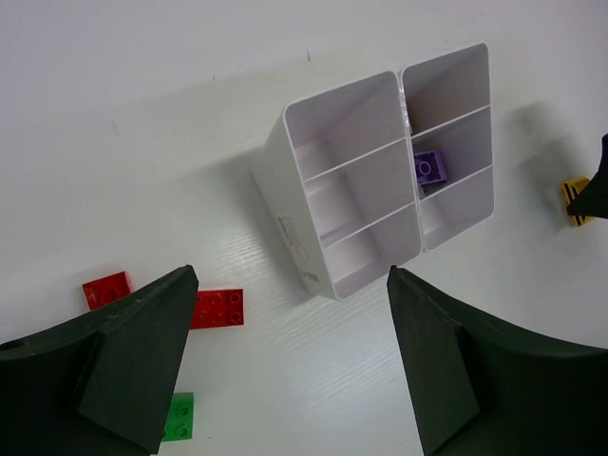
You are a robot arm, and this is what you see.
Point (469,259) and point (443,99): which one is nearer to the camera?
Answer:
In this photo, of point (469,259) and point (443,99), the one closer to the camera is point (443,99).
depth of point (402,335)
In meters, please.
Answer:
The distance between the lens and point (402,335) is 0.13 meters.
In this photo, does point (428,358) lie less than 0.2 meters from the point the shot was taken from?
Answer:
yes
